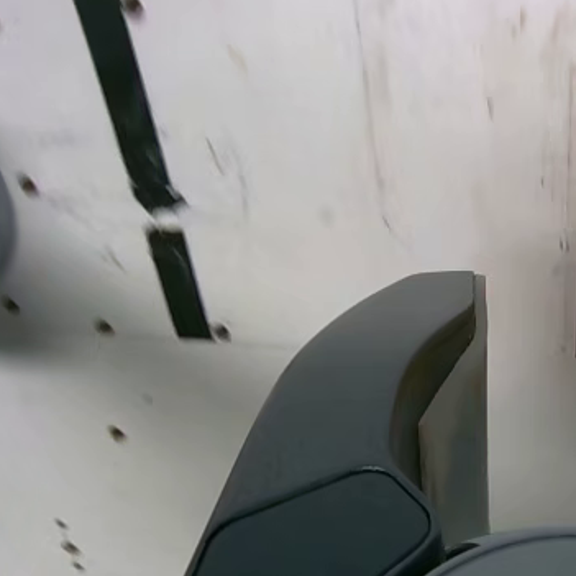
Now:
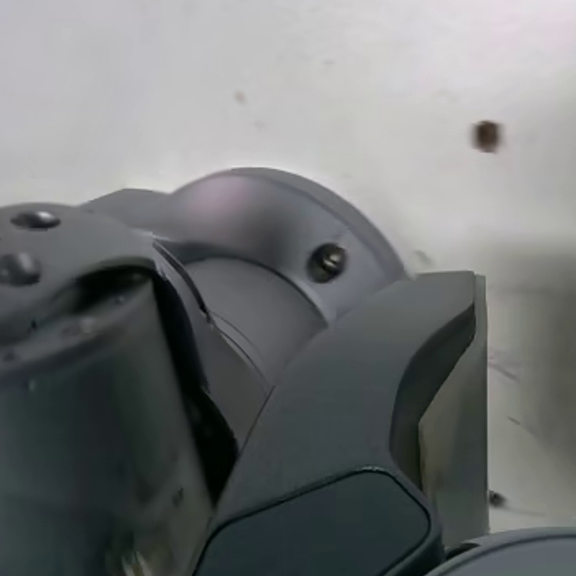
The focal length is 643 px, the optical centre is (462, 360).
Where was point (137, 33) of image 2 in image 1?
out of view
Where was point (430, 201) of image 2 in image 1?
out of view
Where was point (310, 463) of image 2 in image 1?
on the gripper
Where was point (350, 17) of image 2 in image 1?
out of view
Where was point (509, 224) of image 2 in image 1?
[29, 86]
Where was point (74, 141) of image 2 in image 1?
out of view
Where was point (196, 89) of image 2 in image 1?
out of view
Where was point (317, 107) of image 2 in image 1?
out of view
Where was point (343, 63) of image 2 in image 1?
out of view
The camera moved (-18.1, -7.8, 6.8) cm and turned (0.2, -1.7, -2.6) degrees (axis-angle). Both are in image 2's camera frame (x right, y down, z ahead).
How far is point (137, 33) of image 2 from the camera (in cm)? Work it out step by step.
In image 1: out of view, so can't triangulate
Depth by eye ≈ 19.6 cm
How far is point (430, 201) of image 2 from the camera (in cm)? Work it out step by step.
In image 1: out of view, so can't triangulate
Depth by eye ≈ 20.2 cm
